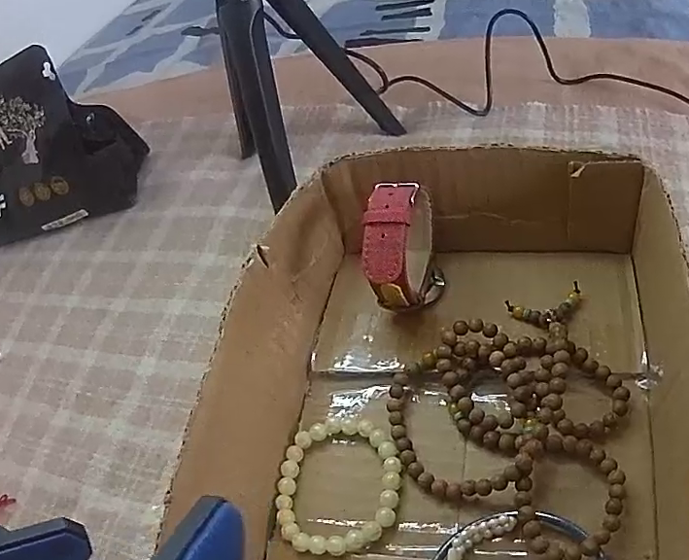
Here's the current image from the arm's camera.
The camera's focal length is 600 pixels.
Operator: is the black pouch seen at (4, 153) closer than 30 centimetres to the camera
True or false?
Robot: False
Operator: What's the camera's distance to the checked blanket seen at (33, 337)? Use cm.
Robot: About 37.1 centimetres.
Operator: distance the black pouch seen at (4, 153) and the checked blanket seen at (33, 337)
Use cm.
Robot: Estimated: 14.7 centimetres.
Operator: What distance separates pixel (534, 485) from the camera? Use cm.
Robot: It's about 21.4 centimetres away.
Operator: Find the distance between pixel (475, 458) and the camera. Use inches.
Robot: Around 9.1 inches.
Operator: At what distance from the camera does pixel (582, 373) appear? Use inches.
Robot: That's 9.4 inches.
